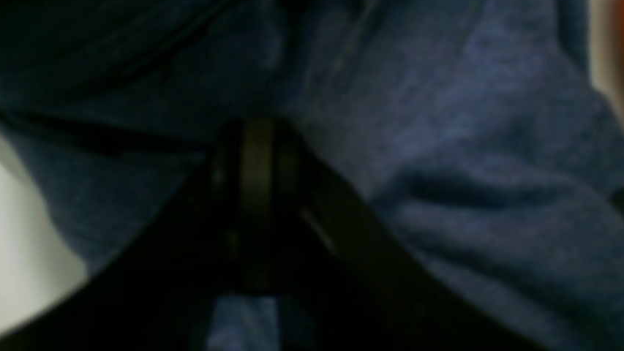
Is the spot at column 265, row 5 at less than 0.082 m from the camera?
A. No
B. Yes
A
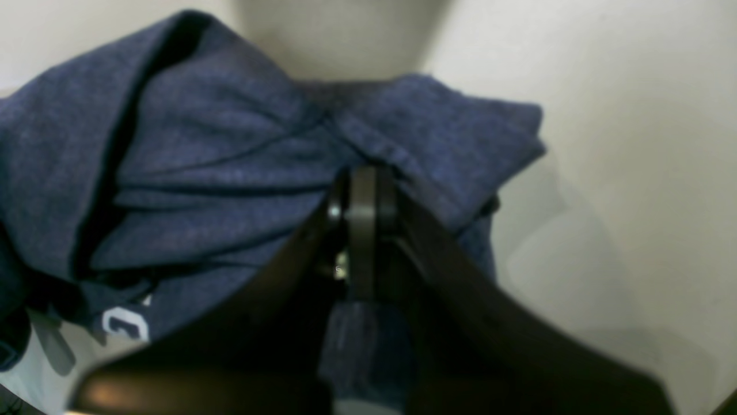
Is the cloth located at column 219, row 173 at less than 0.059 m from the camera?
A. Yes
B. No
B
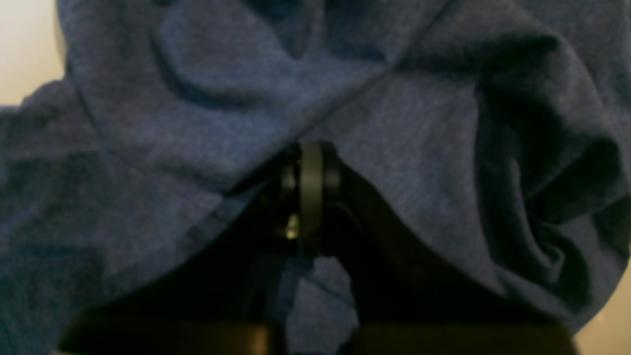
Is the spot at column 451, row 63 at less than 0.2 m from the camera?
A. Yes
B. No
A
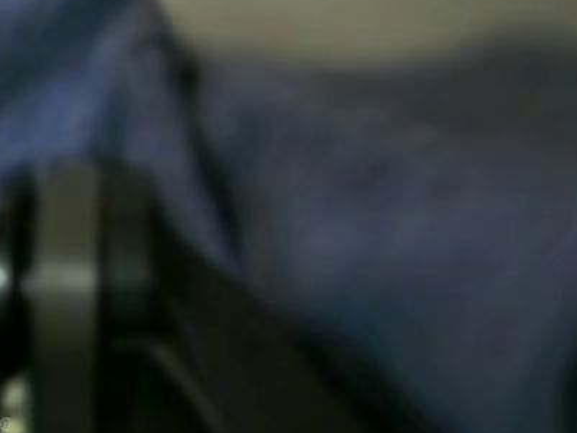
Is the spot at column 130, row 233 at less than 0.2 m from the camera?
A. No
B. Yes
B
